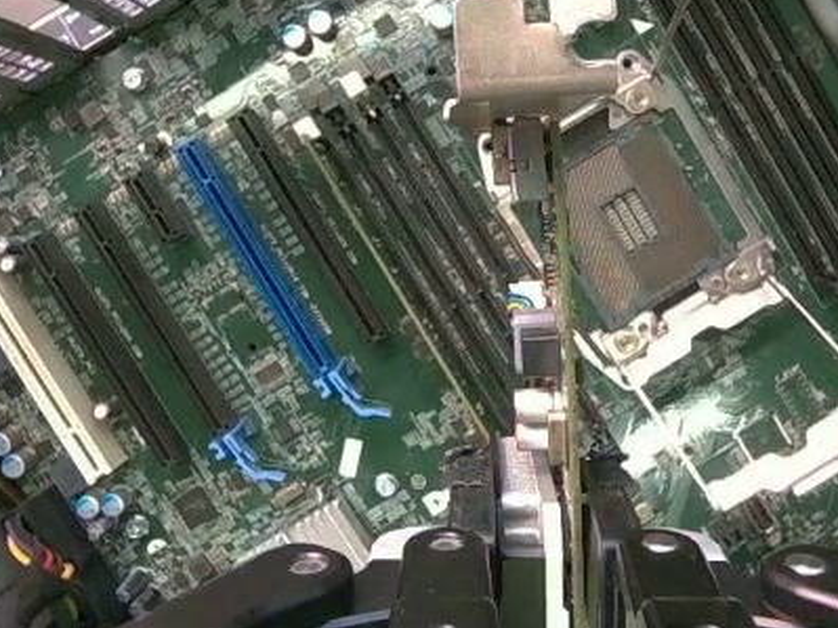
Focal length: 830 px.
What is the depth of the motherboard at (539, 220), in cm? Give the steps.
Physical span ≈ 30.5 cm
Endpoints: (74, 503), (825, 48)
Span in pixels = √((825 - 74)² + (503 - 48)²) = 878 px
Depth = focal length · physical span / span in pixels = 830 · 30.5 / 878 = 28.8 cm
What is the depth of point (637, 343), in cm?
28.3
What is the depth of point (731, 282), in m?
0.284
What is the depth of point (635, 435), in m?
0.290
